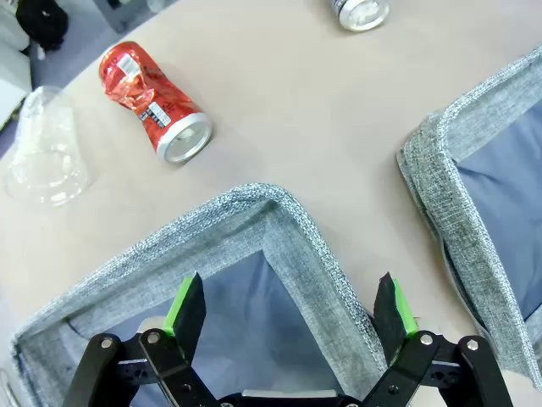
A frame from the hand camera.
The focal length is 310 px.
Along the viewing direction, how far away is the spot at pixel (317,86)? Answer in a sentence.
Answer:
I'd estimate 24.8 cm.
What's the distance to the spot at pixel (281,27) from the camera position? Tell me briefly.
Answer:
25.9 cm from the camera.
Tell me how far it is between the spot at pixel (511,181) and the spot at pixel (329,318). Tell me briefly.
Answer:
Roughly 19.3 cm in a straight line.
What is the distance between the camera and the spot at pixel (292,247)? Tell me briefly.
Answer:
Approximately 22.0 cm.
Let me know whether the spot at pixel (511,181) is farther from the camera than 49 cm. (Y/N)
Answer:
N
